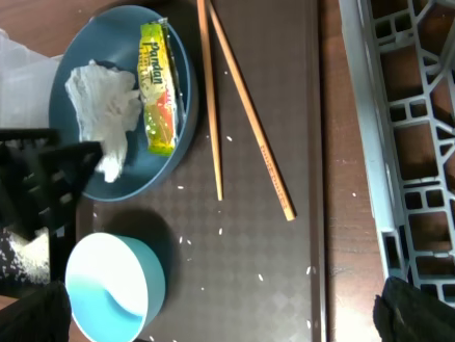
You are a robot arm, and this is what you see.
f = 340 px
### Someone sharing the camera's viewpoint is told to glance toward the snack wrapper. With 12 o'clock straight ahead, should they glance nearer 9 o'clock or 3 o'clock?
9 o'clock

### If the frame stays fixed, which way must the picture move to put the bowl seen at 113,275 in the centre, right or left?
right

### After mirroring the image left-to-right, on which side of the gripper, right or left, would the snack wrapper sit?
right

